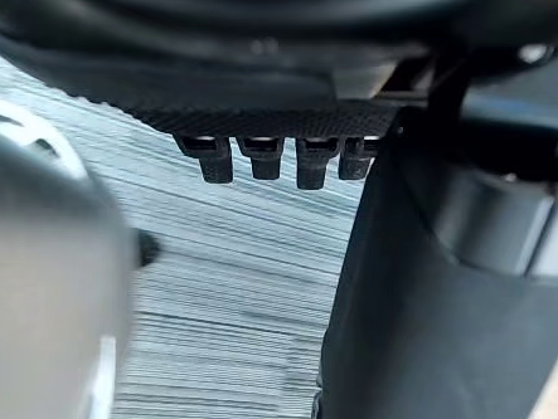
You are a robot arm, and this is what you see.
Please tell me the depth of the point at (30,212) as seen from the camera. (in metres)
Measured from the camera, the point at (30,212) is 0.103 metres away.
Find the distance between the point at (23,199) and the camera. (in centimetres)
Looking through the camera, the point at (23,199) is about 10.0 centimetres away.
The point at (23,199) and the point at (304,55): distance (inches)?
From the point at (23,199) to the point at (304,55) it is 3.4 inches.
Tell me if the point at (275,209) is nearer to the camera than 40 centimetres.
nope
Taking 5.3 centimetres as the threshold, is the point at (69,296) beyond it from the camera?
yep
